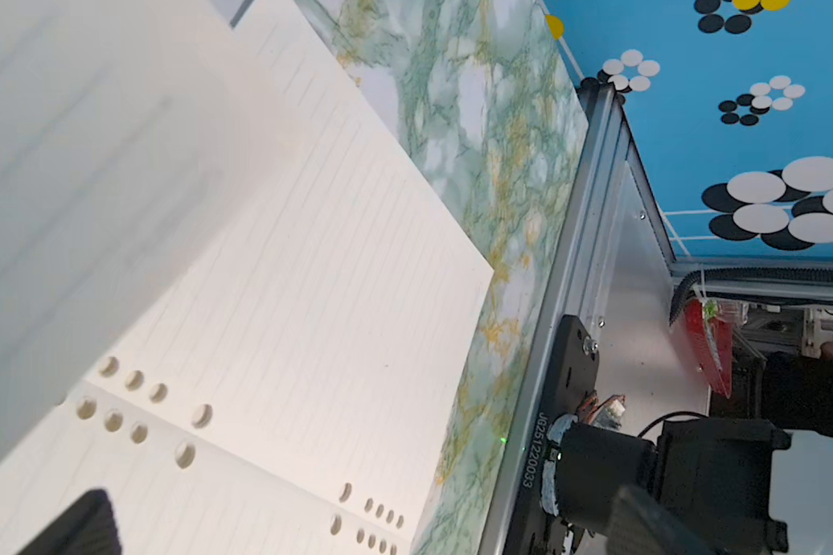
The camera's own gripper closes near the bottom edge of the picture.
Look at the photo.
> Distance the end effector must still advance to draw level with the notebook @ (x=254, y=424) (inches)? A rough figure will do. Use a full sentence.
The gripper's remaining advance to be level with the notebook @ (x=254, y=424) is 3 inches.
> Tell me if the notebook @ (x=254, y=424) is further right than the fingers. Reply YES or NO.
NO.
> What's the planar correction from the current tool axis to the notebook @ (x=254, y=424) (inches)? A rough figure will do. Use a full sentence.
It's 1 inch left and 3 inches down in the gripper's frame.
